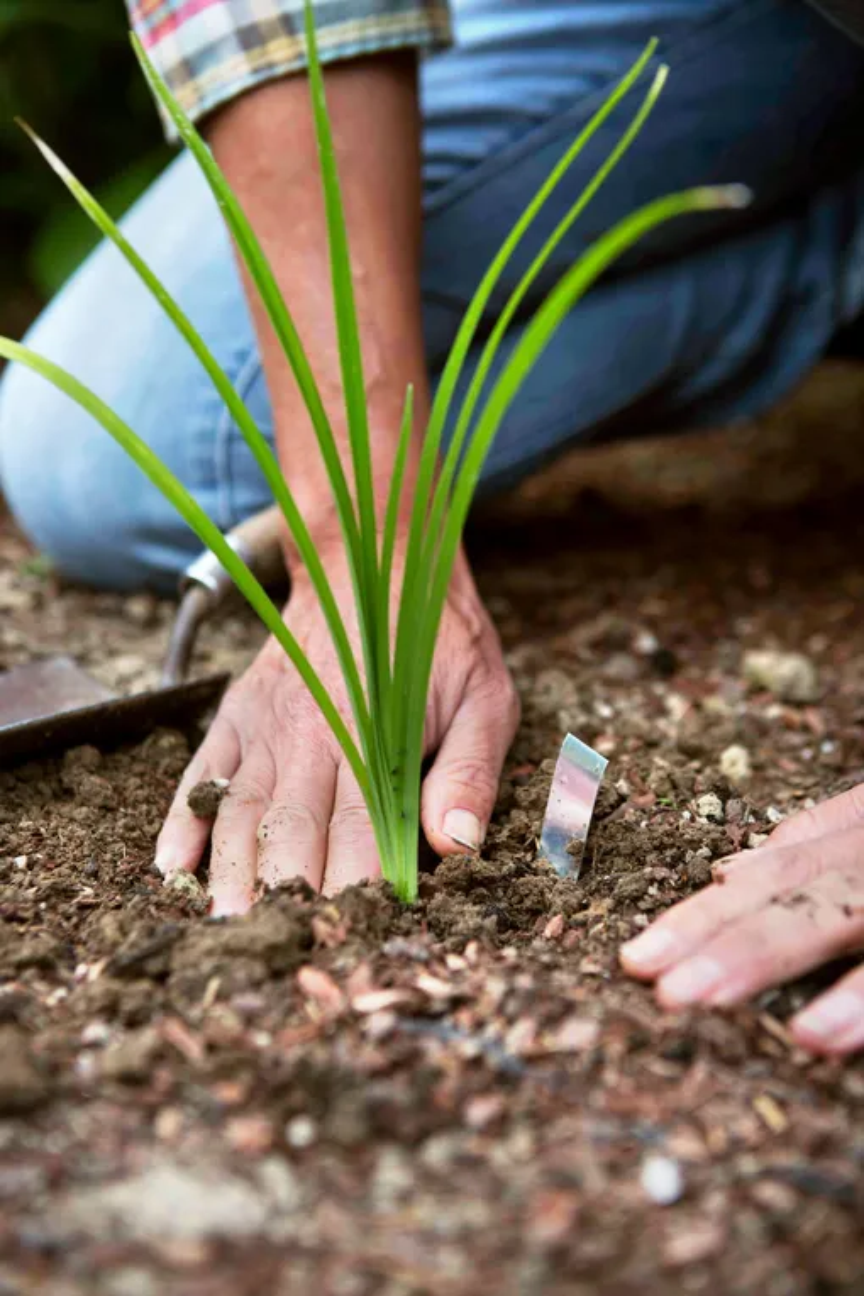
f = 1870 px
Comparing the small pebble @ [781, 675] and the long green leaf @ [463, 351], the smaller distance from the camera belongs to the long green leaf.
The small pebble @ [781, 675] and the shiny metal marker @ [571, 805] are 19.1 cm apart.
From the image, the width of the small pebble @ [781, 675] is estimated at 1.8 cm.
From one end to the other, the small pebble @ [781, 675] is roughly 3.1 cm.
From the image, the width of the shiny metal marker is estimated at 1.4 cm.
